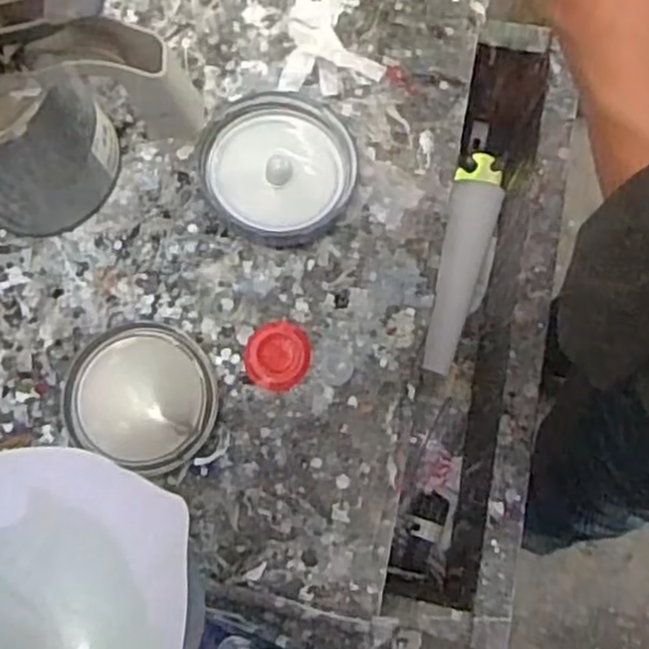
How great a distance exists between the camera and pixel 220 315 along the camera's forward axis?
0.52 meters

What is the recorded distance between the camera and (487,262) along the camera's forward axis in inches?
29.44

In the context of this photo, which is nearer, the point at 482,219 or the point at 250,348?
the point at 250,348

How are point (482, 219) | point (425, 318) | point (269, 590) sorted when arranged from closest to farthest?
1. point (269, 590)
2. point (425, 318)
3. point (482, 219)

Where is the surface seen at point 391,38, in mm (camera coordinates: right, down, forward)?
(49, -210, 571)

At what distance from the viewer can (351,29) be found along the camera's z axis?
0.57m

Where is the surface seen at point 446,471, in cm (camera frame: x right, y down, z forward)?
(11.1, 13.4, 70.8)

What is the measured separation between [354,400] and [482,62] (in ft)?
1.16

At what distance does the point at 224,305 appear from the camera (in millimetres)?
515

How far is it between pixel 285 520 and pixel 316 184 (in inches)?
8.59

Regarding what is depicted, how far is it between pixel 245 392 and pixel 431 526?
0.27 m

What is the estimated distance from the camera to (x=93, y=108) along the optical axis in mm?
533

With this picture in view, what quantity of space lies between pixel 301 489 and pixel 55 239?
0.24 metres

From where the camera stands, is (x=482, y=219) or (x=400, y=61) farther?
(x=482, y=219)

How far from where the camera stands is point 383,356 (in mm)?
513

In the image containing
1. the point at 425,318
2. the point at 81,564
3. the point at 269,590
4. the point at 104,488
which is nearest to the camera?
the point at 104,488

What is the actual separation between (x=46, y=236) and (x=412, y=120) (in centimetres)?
26.9

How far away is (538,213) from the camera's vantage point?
2.004 feet

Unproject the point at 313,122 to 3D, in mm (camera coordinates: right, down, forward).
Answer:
(-8, -137, 527)

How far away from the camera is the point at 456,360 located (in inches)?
29.22

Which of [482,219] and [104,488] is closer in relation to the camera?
[104,488]

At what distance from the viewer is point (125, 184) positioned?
535 mm

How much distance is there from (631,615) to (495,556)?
0.94 meters
